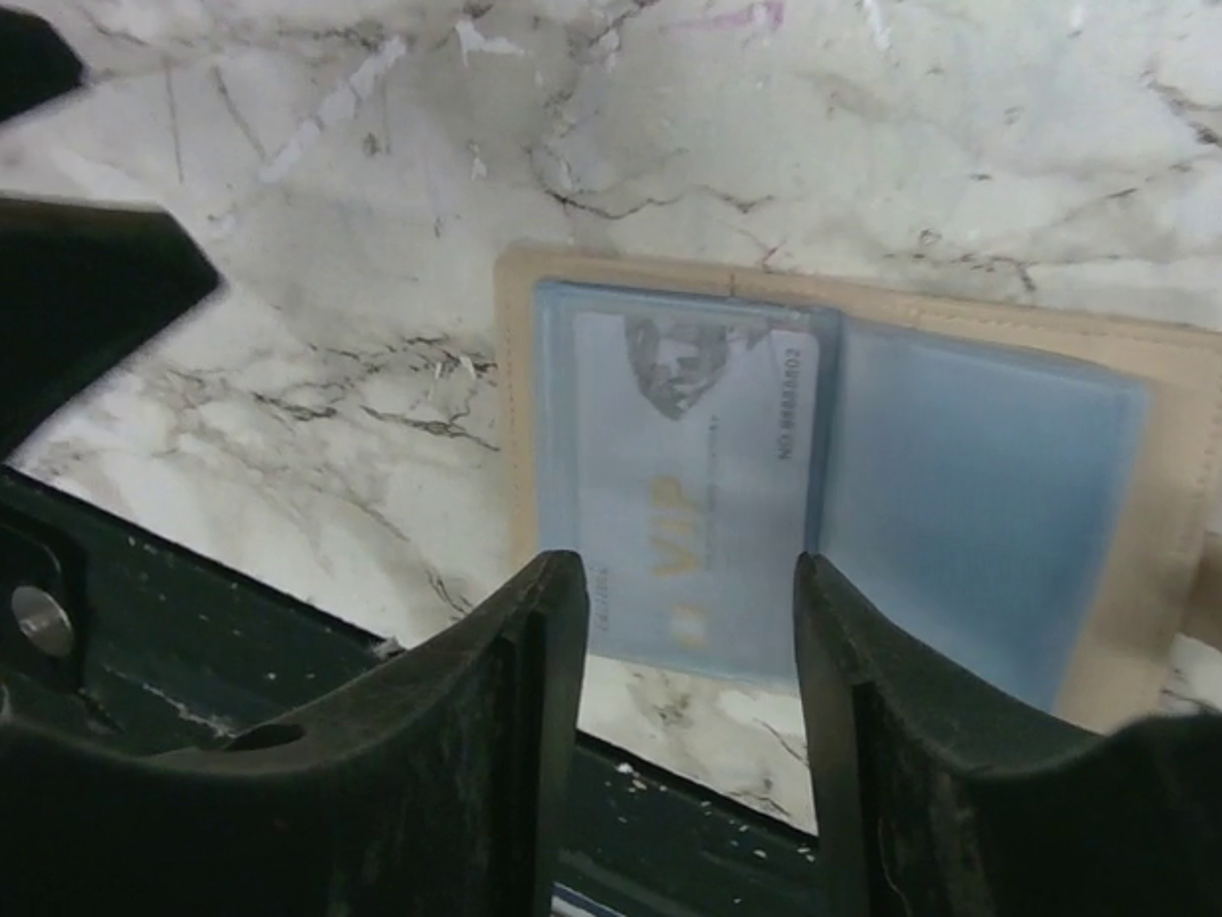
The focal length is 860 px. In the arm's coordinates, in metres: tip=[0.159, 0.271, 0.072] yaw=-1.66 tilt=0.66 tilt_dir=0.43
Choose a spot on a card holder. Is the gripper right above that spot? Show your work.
Card holder: pixel (1012, 451)
Spot straight below the gripper: (771, 484)
Gap right in the image: about 0.051 m
Gap up in the image: about 0.016 m
Image right, in the arm's axes = (cos(yaw), sin(yaw)) = (cos(-1.66), sin(-1.66)) = (-0.089, -0.996)
Image up, in the arm's axes = (-sin(yaw), cos(yaw)) = (0.996, -0.089)
Move = gap right * image right + gap up * image up = 0.051 * (-0.089, -0.996) + 0.016 * (0.996, -0.089) = (0.011, -0.052) m
Target = tip + move = (0.159, 0.271) + (0.011, -0.052) = (0.170, 0.219) m
Length of the move = sqrt(0.011^2 + (-0.052)^2) = 0.053 m
Lined up (within 0.02 m)? 0.053 >= 0.02, so no
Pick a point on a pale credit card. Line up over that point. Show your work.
Pale credit card: pixel (697, 388)
Spot straight below the gripper: (771, 484)
Gap right in the image: about -0.016 m
Gap up in the image: about 0.022 m
Image right, in the arm's axes = (cos(yaw), sin(yaw)) = (cos(-1.66), sin(-1.66)) = (-0.089, -0.996)
Image up, in the arm's axes = (-sin(yaw), cos(yaw)) = (0.996, -0.089)
Move = gap right * image right + gap up * image up = -0.016 * (-0.089, -0.996) + 0.022 * (0.996, -0.089) = (0.023, 0.014) m
Target = tip + move = (0.159, 0.271) + (0.023, 0.014) = (0.182, 0.285) m
Length of the move = sqrt(0.023^2 + 0.014^2) = 0.027 m
Already lined up (within 0.02 m)? 0.027 >= 0.02, so no
